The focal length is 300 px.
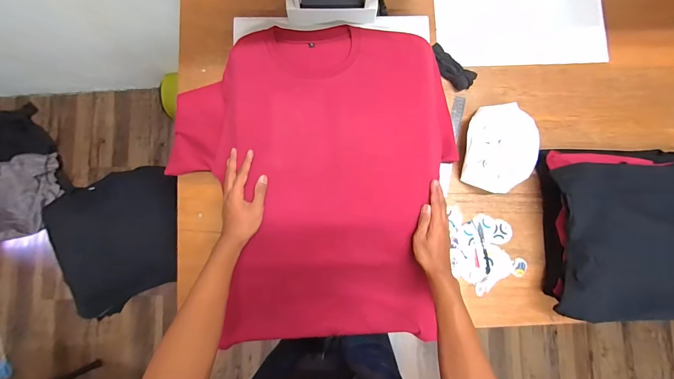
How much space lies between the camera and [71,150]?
1.478 m

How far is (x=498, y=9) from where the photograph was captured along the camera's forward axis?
30.96 inches

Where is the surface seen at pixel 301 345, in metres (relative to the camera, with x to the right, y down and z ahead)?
(-0.084, 0.363, 0.691)

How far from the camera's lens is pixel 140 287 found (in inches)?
39.07

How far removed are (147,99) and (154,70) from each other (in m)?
0.264

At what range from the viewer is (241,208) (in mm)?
546

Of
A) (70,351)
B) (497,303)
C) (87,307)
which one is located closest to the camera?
(497,303)

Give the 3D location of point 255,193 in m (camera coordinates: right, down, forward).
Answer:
(-0.155, 0.007, 0.567)

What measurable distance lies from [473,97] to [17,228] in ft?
6.528

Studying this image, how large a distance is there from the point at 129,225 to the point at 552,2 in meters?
1.361

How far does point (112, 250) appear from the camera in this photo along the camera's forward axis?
37.12 inches

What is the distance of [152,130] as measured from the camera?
4.943 ft

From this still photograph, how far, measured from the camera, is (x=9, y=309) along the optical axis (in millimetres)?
1410

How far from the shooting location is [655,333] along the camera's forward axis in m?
1.469

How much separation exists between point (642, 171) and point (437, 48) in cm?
50.3

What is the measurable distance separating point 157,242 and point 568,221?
1.152 meters

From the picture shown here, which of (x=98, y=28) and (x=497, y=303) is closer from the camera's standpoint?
(x=497, y=303)

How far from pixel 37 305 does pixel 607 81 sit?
236.1 cm

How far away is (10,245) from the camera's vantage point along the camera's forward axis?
4.612 feet

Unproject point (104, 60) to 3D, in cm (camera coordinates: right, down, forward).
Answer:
(-123.6, -68.5, 157.7)

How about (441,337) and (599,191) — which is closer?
(441,337)

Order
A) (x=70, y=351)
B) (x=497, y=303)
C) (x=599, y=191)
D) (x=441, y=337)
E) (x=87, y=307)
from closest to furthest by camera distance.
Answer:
(x=441, y=337), (x=599, y=191), (x=497, y=303), (x=87, y=307), (x=70, y=351)

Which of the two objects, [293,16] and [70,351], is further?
[70,351]
